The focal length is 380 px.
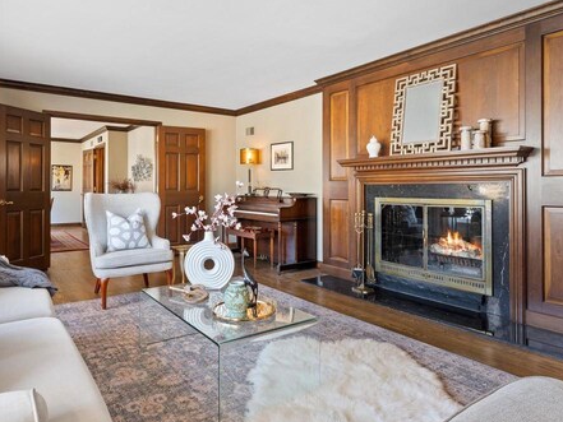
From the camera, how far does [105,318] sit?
10.2ft

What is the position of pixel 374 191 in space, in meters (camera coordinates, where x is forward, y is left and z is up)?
(4.27, -0.99, 0.22)

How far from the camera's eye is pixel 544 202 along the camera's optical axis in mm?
3120

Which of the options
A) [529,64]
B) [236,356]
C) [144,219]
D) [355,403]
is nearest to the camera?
[355,403]

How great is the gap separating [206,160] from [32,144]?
2.61 meters

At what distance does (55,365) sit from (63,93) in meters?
4.66

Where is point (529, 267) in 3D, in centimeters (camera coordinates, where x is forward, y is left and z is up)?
(324, -192, -43)

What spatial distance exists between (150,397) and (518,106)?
3414mm

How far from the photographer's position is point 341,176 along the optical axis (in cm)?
472

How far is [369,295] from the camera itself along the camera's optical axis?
394 centimetres

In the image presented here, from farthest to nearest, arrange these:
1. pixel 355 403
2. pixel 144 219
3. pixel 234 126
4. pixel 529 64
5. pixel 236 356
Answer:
pixel 234 126, pixel 144 219, pixel 529 64, pixel 236 356, pixel 355 403

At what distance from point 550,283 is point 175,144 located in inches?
192

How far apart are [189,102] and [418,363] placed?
4900mm

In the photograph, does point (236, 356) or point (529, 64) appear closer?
point (236, 356)

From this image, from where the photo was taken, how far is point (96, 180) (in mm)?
8912

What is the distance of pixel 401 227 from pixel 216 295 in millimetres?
2305

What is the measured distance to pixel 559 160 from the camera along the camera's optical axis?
9.99 feet

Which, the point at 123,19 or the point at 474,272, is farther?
the point at 474,272

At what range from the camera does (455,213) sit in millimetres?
3663

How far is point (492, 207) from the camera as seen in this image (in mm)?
3397

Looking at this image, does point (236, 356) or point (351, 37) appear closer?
point (236, 356)

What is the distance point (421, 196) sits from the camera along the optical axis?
3846mm

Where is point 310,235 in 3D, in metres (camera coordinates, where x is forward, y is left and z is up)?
(5.26, -0.37, -0.32)
